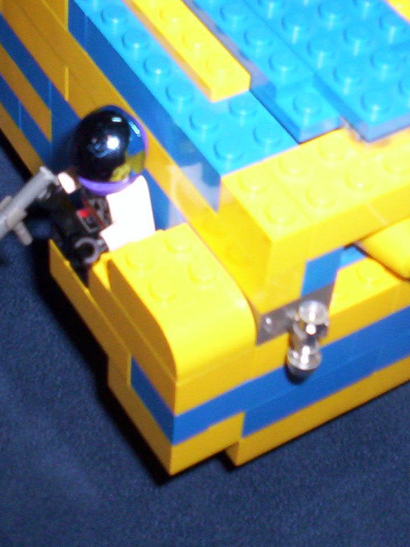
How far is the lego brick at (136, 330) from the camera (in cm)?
23.1
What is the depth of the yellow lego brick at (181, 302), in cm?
22.2
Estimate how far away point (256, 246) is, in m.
0.210
